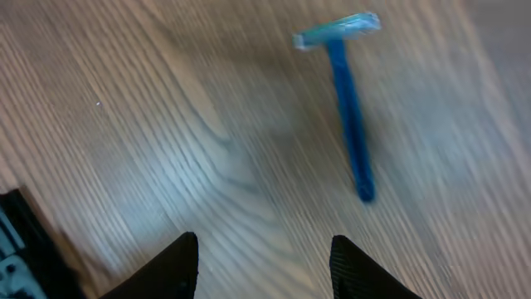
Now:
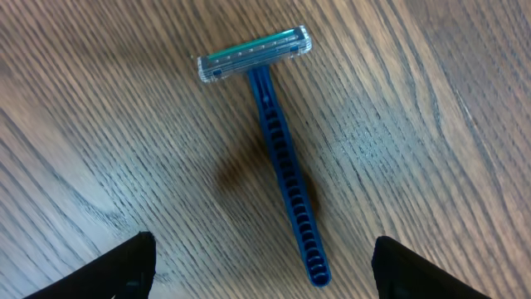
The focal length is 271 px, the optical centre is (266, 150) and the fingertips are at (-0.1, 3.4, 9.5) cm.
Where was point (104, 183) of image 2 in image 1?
[223, 120]
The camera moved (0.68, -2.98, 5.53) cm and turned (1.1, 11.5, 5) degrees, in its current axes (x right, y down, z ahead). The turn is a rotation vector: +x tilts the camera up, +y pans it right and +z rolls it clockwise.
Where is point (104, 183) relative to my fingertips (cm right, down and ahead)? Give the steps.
Match in image 1: (223, 120)
Lens distortion: small
Without the rotation = (223, 120) rotated by (-1.1, -11.5, -5) degrees = (162, 130)
Disparity in x = 162 − 104 = 58 px
Pixels from centre = 162 − 266 = -104 px
Depth = (focal length × move right − pixels from centre × move ahead) ÷ disparity = (271 × 0.68 − (-104) × 5.53) ÷ 58 = (184.28 − (-575.12)) ÷ 58 = 759.4 ÷ 58 = 13.1 cm
Right of the camera = (x − centre x) × depth ÷ focal length = (104 − 266) × 13.1 ÷ 271 = -7.8 cm
Down from the camera = (y − centre y) × depth ÷ focal length = (183 − 150) × 13.1 ÷ 271 = 1.6 cm
From the fingertips = (right, down, depth) − fingertips = (-7.8, 1.6, 13.1) − (-0.1, 3.4, 9.5) = (-7.7, -1.8, 3.6) cm
If I closed now, would that point be between the fingertips? no
